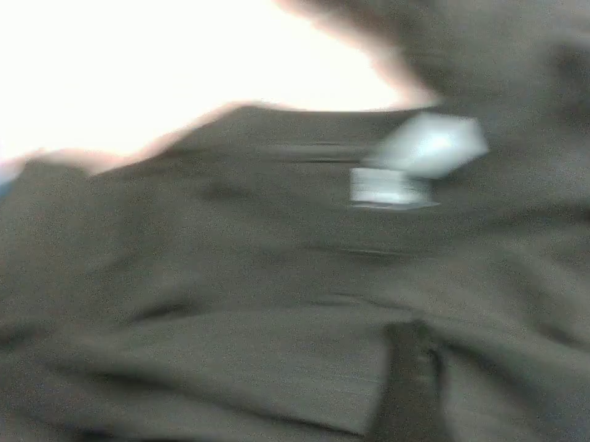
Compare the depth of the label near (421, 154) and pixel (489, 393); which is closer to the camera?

Pixel (489, 393).

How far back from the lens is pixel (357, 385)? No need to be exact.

Roughly 0.27 m.

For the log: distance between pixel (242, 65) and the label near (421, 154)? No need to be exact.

Roughly 0.11 m.

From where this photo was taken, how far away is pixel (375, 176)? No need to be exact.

Roughly 0.31 m.

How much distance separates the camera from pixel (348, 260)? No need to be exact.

Roughly 0.30 m.

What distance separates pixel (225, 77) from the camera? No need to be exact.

Roughly 0.32 m.

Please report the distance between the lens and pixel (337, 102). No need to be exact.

Roughly 0.32 m.

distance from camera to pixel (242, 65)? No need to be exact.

Roughly 0.32 m.

